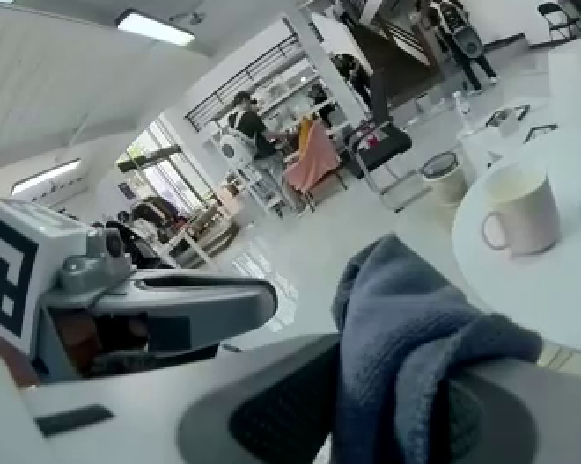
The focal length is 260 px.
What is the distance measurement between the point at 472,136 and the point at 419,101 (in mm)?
3191

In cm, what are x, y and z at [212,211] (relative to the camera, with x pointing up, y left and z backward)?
(40.0, 163.1, -560.3)

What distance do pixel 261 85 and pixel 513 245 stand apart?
13.559 ft

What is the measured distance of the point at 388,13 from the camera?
4.98m

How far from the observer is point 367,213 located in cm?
219.4

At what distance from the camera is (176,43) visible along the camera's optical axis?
2.53m

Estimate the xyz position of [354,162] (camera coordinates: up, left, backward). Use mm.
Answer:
(509, -459, -1853)

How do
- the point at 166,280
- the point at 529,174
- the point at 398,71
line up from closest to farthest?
the point at 166,280 → the point at 529,174 → the point at 398,71

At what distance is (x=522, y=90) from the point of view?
195.6 centimetres

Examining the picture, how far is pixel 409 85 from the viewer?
4662 mm

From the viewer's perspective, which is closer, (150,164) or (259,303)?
(259,303)

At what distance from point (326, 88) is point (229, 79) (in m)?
2.41

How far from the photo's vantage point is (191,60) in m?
3.65

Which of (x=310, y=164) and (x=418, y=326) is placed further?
(x=310, y=164)

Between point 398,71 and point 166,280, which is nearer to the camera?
point 166,280

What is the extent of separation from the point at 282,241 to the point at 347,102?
230.2cm

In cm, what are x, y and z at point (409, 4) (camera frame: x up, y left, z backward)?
(548.9, -255.8, -456.4)

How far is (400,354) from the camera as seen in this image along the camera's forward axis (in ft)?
0.24

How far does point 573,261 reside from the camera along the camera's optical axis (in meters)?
0.19

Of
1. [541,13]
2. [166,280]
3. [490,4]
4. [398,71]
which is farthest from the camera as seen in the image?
[398,71]

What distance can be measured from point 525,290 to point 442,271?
105.9 centimetres

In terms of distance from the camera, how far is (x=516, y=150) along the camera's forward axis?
400 mm

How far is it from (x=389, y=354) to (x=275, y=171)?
3.11 metres
